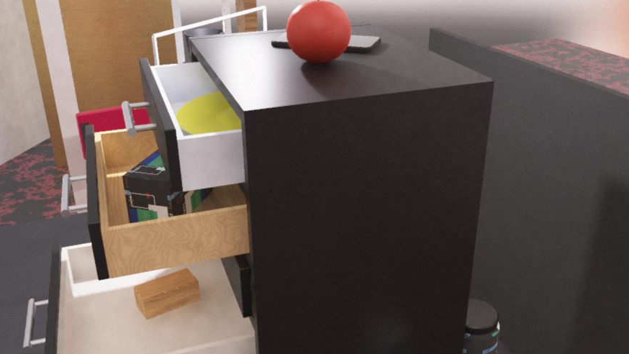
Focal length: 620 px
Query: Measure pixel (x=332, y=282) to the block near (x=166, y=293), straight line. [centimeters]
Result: about 29.4cm
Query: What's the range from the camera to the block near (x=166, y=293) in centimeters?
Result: about 92.0cm
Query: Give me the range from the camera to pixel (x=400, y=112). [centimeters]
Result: about 69.6cm
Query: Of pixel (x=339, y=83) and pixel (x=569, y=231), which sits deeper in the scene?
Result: pixel (x=569, y=231)
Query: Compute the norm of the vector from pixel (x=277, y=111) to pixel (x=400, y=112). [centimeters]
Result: about 14.5cm
